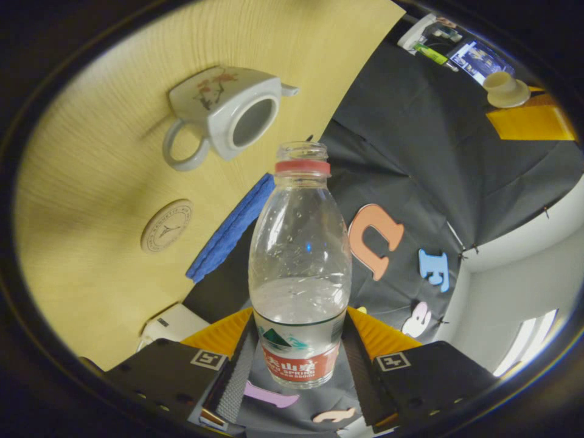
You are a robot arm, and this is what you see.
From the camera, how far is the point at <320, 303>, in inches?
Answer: 3.9 inches
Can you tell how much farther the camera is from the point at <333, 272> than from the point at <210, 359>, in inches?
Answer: 1.6 inches
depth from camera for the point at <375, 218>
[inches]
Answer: 30.0 inches
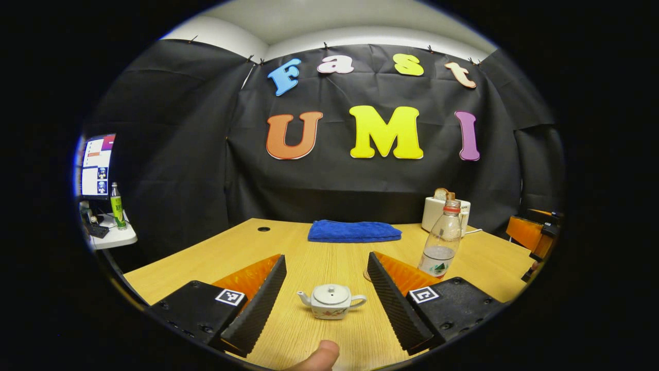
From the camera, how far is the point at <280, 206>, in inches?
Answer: 29.7 inches
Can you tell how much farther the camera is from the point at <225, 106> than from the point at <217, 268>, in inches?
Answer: 17.6 inches
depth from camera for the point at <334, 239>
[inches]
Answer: 20.1 inches
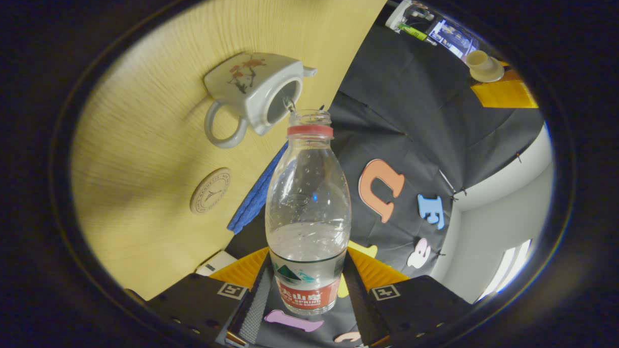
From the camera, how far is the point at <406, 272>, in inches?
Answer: 24.6 inches
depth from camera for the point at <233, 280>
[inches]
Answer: 2.9 inches
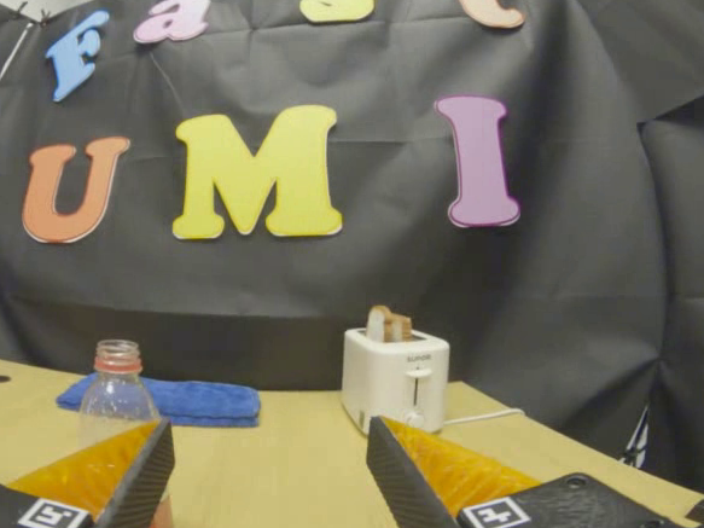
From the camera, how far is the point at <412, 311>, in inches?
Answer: 30.7 inches
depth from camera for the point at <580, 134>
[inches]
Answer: 30.8 inches
